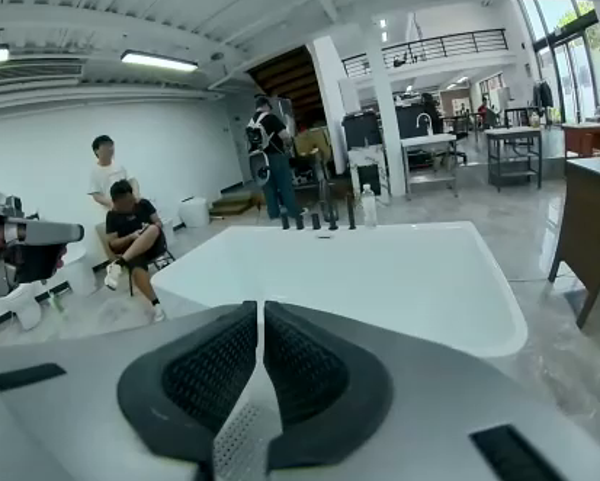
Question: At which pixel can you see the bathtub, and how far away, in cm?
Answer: [372, 271], 103 cm

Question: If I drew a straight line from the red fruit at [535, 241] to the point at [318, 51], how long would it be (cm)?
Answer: The camera can't see the red fruit from here.

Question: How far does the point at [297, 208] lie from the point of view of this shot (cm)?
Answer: Judging by eye, the point at [297, 208] is 310 cm from the camera.

